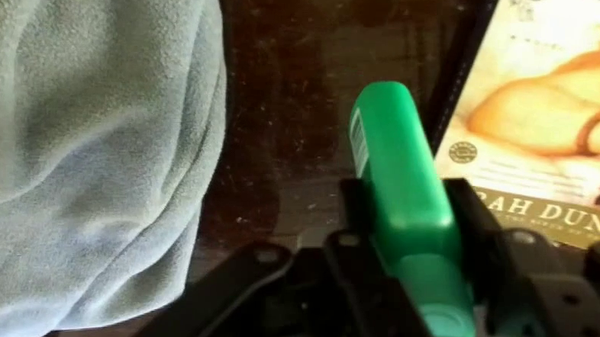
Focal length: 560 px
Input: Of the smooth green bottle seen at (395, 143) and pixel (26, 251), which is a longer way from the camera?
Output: Pixel (26, 251)
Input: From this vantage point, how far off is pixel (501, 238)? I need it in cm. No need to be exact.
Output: 13 centimeters
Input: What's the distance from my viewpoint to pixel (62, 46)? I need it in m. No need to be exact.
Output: 0.21 meters
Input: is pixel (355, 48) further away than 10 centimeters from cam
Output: Yes
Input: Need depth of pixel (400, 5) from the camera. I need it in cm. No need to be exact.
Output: 24 centimeters
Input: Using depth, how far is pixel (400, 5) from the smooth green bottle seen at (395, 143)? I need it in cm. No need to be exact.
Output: 10 centimeters
